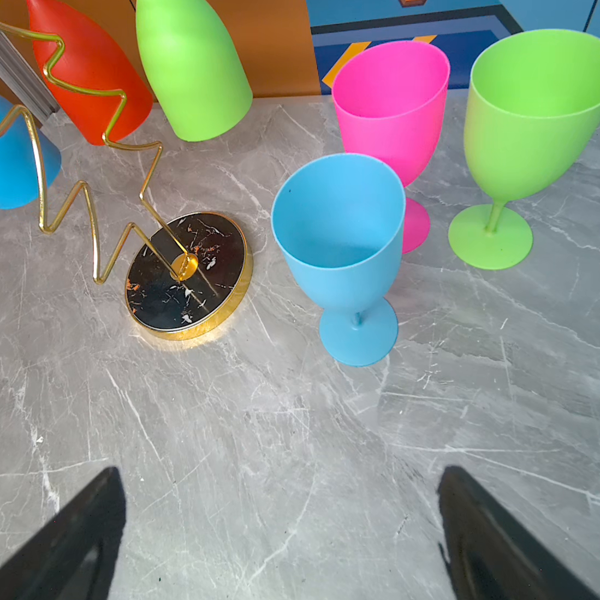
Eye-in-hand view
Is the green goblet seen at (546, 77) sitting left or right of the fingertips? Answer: Looks like right.
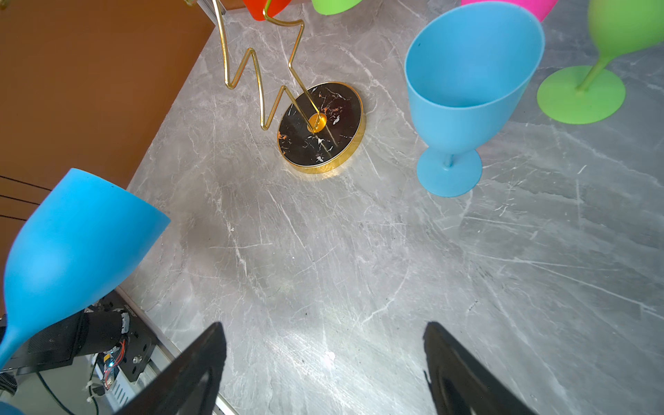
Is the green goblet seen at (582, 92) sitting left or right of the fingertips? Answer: Looks like right.
